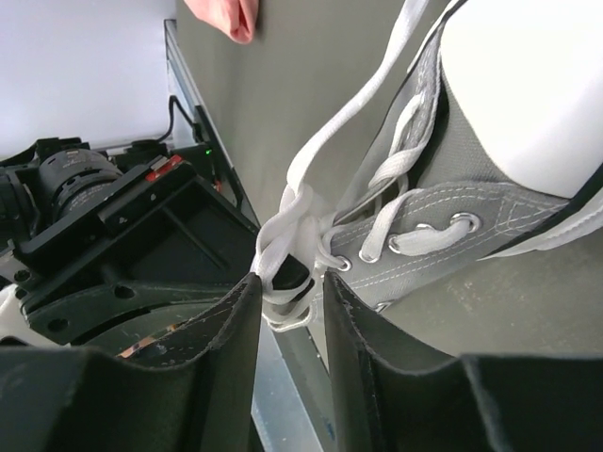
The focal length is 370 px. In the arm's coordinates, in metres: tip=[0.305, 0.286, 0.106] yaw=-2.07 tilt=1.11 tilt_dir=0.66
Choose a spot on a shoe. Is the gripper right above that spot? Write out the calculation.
Shoe: pixel (480, 169)
Where the gripper would land: (360, 257)
Gap right in the image ≈ 0.039 m
Gap up in the image ≈ 0.052 m
Image right, in the arm's axes = (cos(yaw), sin(yaw)) = (cos(-2.07), sin(-2.07)) = (-0.479, -0.878)
Image up, in the arm's axes = (-sin(yaw), cos(yaw)) = (0.878, -0.479)
Move = gap right * image right + gap up * image up = 0.039 * (-0.479, -0.878) + 0.052 * (0.878, -0.479) = (0.027, -0.059) m
Goal = tip + move = (0.305, 0.286) + (0.027, -0.059) = (0.332, 0.227) m
Length of the move = sqrt(0.027^2 + (-0.059)^2) = 0.065 m
Lined up (within 0.02 m)? 0.065 >= 0.02, so no
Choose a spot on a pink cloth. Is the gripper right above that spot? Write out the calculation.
Pink cloth: pixel (231, 16)
Where the gripper would land: (360, 257)
Gap right in the image ≈ -0.240 m
Gap up in the image ≈ 0.097 m
Image right, in the arm's axes = (cos(yaw), sin(yaw)) = (cos(-2.07), sin(-2.07)) = (-0.479, -0.878)
Image up, in the arm's axes = (-sin(yaw), cos(yaw)) = (0.878, -0.479)
Move = gap right * image right + gap up * image up = -0.240 * (-0.479, -0.878) + 0.097 * (0.878, -0.479) = (0.200, 0.164) m
Goal = tip + move = (0.305, 0.286) + (0.200, 0.164) = (0.505, 0.450) m
Length of the move = sqrt(0.200^2 + 0.164^2) = 0.259 m
Lined up (within 0.02 m)? 0.259 >= 0.02, so no
